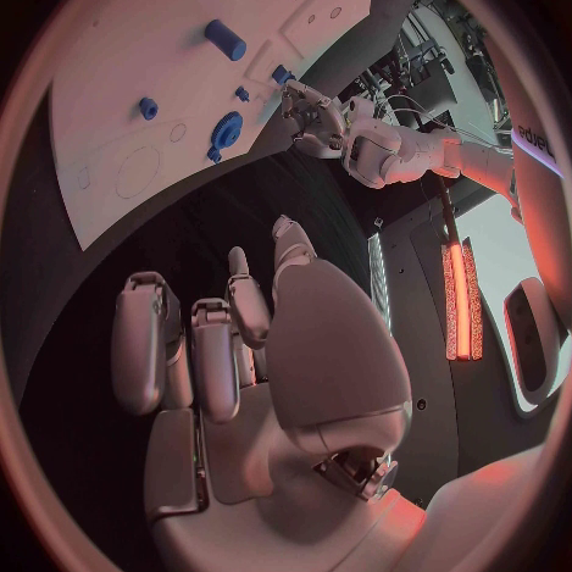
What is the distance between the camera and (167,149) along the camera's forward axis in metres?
0.151

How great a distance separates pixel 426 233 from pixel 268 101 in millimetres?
2423

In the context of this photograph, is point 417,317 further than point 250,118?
Yes

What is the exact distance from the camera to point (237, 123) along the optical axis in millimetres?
216

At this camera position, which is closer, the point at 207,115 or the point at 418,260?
the point at 207,115

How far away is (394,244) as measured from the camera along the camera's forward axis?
199.5 centimetres

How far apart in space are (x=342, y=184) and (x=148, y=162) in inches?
97.11

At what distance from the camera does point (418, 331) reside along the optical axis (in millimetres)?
1253

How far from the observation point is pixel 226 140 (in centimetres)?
22.4

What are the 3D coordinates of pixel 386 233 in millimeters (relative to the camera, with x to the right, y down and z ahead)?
(1530, -640, 2201)

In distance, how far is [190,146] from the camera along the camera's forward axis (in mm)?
190

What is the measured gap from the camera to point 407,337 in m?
1.299

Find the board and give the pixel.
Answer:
[105, 128]

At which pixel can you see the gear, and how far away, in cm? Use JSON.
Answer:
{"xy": [225, 128], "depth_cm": 20.7}

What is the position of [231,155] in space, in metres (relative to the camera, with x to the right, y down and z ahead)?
(-0.128, -0.246, 0.328)

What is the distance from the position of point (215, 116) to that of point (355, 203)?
2.461 m

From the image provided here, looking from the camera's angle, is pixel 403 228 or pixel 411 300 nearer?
pixel 411 300

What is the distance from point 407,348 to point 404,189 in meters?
1.908

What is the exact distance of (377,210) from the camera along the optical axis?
2187mm
